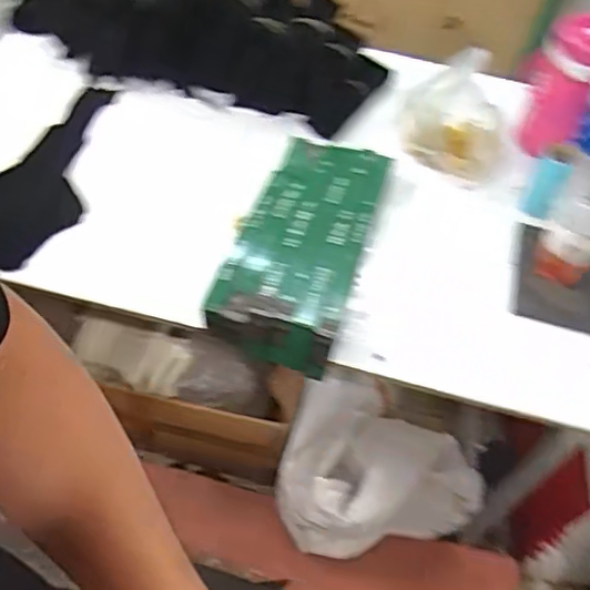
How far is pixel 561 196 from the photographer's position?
112.4cm

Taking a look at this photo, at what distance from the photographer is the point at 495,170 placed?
4.007 ft

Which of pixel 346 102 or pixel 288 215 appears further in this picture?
pixel 346 102

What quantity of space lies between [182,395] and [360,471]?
426 mm

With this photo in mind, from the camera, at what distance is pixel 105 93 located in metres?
1.349

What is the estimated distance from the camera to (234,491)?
1.561 metres

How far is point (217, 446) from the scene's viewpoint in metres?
1.534

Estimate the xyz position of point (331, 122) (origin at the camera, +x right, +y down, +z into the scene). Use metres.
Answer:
(0.072, -0.347, 1.348)

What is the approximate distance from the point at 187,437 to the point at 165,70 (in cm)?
79.7

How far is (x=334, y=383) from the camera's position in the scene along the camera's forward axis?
1554 mm

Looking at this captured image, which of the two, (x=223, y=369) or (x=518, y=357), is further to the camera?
(x=223, y=369)

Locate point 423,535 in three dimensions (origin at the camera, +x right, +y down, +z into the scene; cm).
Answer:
(28.2, 52.8, 149.2)

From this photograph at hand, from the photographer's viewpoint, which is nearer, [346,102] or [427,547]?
[346,102]

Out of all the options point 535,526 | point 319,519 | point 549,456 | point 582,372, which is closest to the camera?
point 582,372

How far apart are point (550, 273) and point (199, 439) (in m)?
0.849

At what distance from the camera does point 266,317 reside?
36.75 inches

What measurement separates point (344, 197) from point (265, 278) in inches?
9.46

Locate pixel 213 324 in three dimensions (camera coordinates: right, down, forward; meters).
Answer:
(-0.119, 0.043, 0.981)

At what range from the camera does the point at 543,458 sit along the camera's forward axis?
1146 mm

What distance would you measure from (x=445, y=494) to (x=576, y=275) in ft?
2.035

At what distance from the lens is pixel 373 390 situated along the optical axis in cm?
154.8

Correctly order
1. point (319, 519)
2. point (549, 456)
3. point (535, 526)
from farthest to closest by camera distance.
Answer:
point (535, 526) > point (319, 519) > point (549, 456)

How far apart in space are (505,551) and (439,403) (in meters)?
0.374
